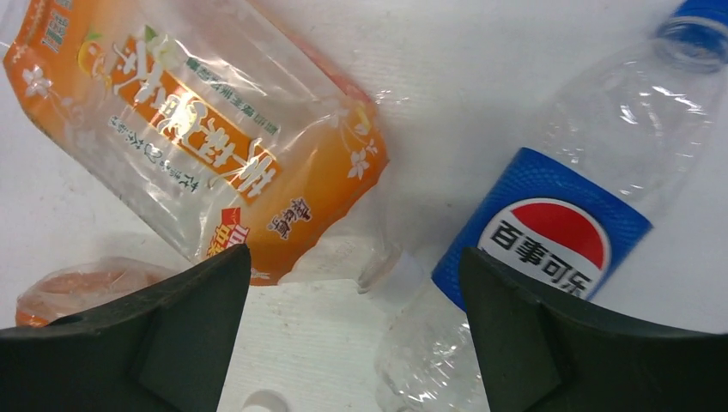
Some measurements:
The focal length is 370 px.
Moving left or right — which one takes the gripper toward the white cap at (392, 291)? -> right
Express, in the camera's frame, the shift needed to bring the bottle at (587, 184) to the location of the white cap at (392, 291): left/right, up/down, forward/back. (Unit: centimeters) Round it. -> left 8, down 6, forward 7
